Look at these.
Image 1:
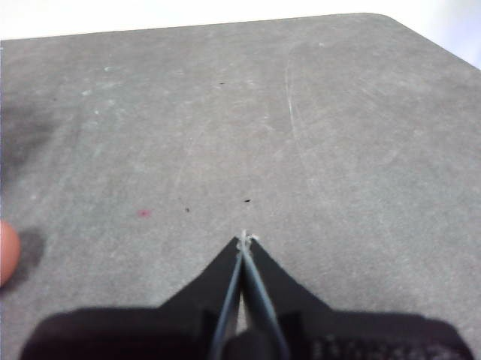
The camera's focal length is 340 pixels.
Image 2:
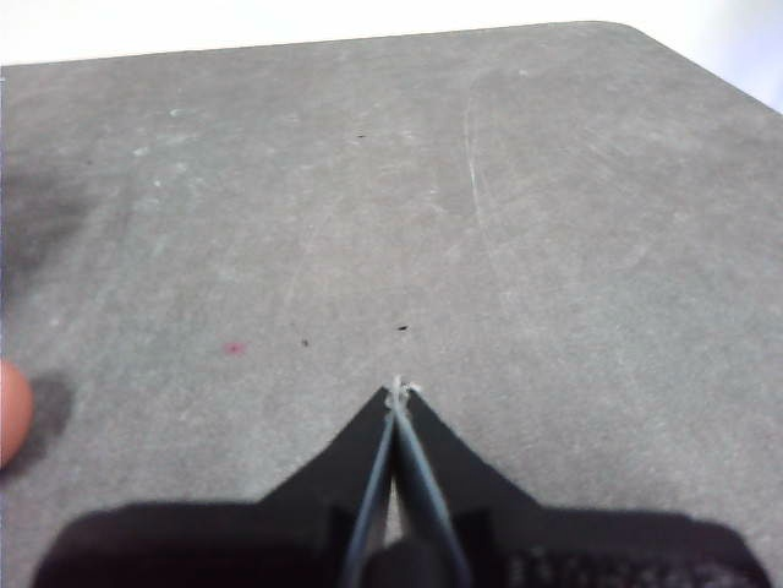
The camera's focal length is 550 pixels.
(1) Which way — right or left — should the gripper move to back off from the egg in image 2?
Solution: Right.
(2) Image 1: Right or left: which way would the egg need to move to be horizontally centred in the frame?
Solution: Right.
